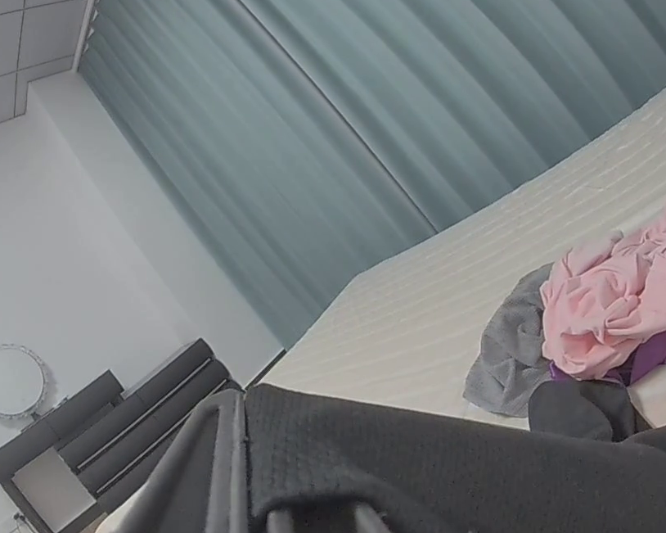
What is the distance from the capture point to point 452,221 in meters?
1.936

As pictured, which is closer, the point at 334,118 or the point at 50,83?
the point at 334,118

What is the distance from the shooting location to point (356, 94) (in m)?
1.819

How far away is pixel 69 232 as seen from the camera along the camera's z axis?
2.790m

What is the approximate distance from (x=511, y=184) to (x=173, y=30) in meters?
2.001

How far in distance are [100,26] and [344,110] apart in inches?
80.74

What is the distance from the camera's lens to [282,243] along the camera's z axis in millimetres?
2616

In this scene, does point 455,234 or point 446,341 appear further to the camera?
point 455,234

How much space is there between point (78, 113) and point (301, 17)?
2.098 m

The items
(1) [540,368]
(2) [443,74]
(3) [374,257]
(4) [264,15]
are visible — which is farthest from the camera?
(3) [374,257]

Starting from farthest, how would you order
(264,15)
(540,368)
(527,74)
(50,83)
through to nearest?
(50,83), (264,15), (527,74), (540,368)

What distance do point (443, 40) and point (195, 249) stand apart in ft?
7.262

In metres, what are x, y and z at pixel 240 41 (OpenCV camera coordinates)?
(-0.443, -1.147, 1.940)

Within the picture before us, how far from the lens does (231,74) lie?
6.872ft

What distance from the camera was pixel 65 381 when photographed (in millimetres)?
2502

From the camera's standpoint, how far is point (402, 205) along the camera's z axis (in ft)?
6.641

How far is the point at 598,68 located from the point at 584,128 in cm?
22.5

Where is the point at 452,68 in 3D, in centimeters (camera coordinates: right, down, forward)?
(49.4, -74.8, 155.6)

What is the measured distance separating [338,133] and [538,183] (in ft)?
3.333

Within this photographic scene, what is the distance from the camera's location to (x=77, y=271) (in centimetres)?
275.4

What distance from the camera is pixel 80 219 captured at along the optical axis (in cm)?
286.8

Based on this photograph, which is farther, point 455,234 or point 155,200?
point 155,200

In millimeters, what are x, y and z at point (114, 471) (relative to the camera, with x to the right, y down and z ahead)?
(-1235, 1290, 2274)
